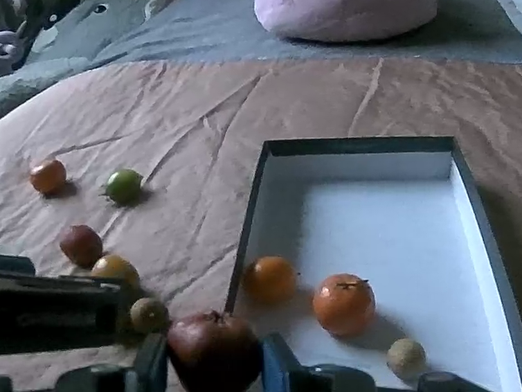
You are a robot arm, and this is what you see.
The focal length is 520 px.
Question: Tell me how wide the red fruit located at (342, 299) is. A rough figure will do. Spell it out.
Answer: four centimetres

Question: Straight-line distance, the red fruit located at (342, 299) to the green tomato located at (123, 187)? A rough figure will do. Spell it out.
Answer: twenty-six centimetres

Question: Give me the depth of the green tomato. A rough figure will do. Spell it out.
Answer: fifty centimetres

